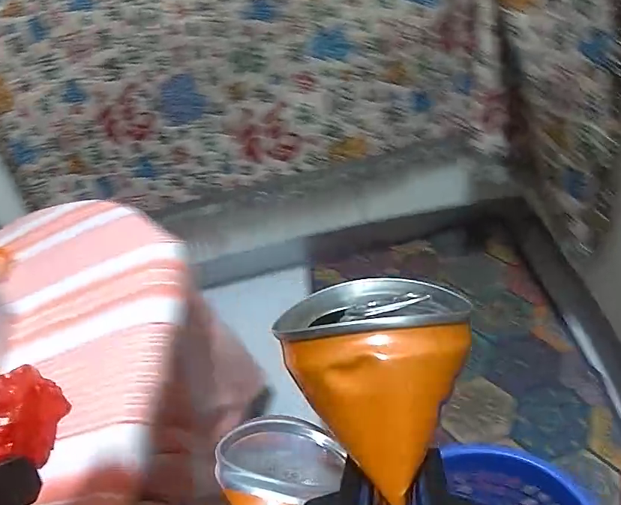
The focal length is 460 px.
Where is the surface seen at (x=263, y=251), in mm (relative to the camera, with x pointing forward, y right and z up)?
(1041, -106, 3)

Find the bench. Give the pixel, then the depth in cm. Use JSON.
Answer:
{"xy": [100, 299], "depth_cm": 36.4}

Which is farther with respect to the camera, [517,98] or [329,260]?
[329,260]

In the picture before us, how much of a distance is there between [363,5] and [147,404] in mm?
681

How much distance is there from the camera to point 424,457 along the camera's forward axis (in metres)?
0.10

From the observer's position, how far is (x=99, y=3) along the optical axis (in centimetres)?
65.0

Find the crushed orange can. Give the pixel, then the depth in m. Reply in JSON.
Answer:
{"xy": [382, 389], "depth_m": 0.096}

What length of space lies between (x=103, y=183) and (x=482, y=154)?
73.0cm

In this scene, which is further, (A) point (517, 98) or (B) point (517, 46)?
(A) point (517, 98)

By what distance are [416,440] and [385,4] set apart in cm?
75.8

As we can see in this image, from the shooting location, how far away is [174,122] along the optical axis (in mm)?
805

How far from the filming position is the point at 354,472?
0.10m

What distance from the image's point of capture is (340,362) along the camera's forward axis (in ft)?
0.33

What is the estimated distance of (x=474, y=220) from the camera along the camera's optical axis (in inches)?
40.19

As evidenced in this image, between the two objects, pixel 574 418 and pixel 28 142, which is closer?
pixel 574 418

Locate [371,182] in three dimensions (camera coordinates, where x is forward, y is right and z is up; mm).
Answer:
(930, 121, 143)

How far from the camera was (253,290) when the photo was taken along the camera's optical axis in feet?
3.49

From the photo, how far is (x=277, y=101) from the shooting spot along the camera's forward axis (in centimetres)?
79.6

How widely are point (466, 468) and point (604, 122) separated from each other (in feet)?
1.51
